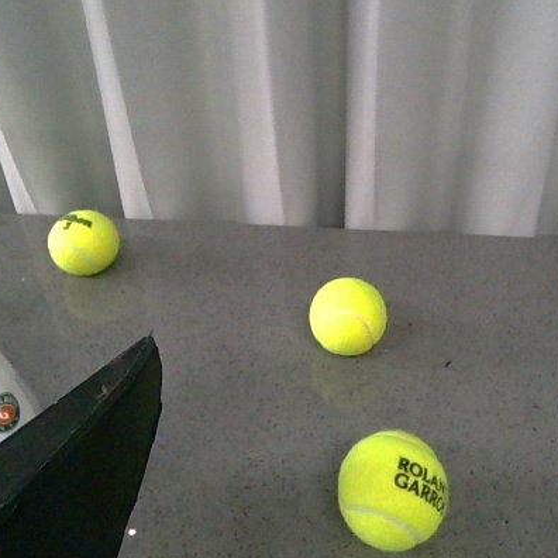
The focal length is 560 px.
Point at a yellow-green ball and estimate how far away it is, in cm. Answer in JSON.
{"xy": [393, 485], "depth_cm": 32.2}
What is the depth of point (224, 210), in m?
0.724
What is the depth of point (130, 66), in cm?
59.7
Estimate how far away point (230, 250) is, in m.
0.645
